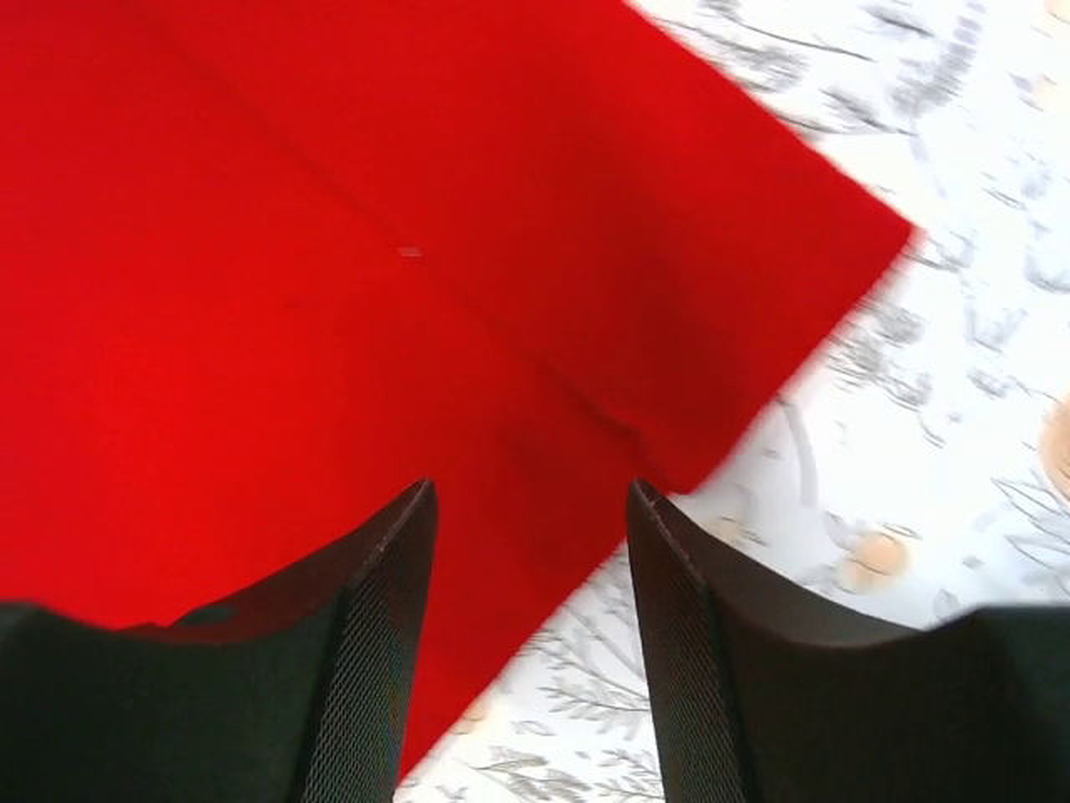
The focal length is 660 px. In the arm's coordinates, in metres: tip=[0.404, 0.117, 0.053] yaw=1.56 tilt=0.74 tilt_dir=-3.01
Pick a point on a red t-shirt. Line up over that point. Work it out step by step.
Red t-shirt: pixel (336, 251)
Spot straight below the gripper: (549, 456)
Error right in the picture ≈ -0.061 m
Error up in the picture ≈ 0.057 m
Picture right, in the arm's axes = (cos(yaw), sin(yaw)) = (cos(1.56), sin(1.56)) = (0.011, 1.000)
Picture up, in the arm's axes = (-sin(yaw), cos(yaw)) = (-1.000, 0.011)
Move = error right × picture right + error up × picture up = -0.061 × (0.011, 1.000) + 0.057 × (-1.000, 0.011) = (-0.058, -0.060) m
Goal = tip + move = (0.404, 0.117) + (-0.058, -0.060) = (0.346, 0.057) m
Length of the move = √((-0.058)² + (-0.060)²) = 0.083 m
Lined up to begin with (within 0.02 m)? 0.083 ≥ 0.02, so no
